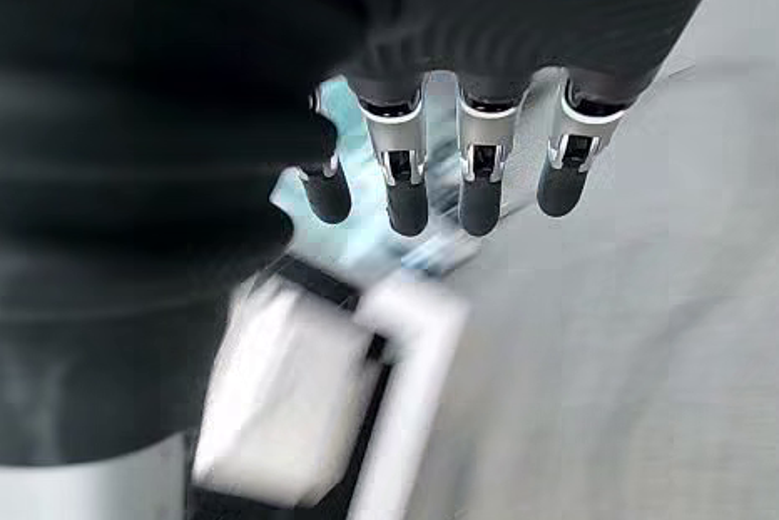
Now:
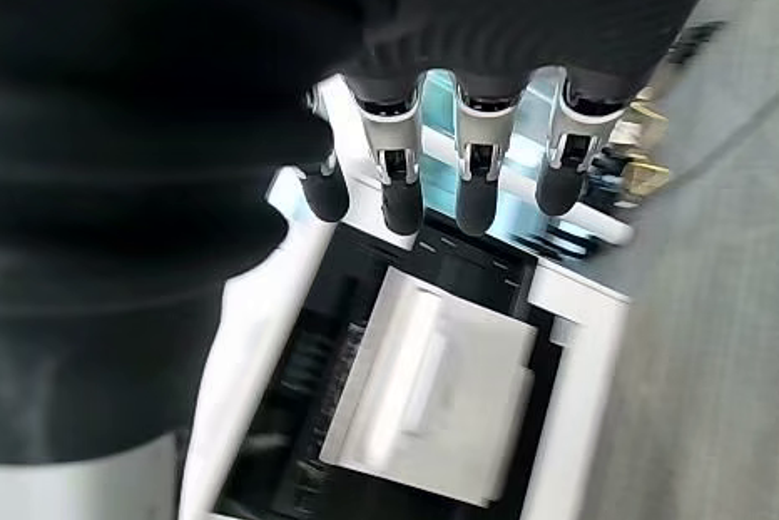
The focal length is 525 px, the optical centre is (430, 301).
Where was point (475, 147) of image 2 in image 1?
on the gripper
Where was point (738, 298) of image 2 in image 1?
[534, 322]
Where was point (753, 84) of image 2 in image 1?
hidden
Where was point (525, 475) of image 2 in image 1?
[362, 468]
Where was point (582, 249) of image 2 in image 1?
[432, 274]
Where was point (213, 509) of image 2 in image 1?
hidden
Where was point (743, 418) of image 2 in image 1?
[527, 416]
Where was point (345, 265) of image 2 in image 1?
hidden
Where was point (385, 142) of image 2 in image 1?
on the gripper
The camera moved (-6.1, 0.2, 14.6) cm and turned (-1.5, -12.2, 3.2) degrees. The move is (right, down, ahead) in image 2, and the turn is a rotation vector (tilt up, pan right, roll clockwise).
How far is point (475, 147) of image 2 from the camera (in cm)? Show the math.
Match in image 1: it moves with the camera, so can't triangulate
Depth by eye ~ 16.2 cm
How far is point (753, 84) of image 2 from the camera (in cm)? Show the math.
Match in image 1: hidden, so can't triangulate
Depth by eye ~ 98.0 cm
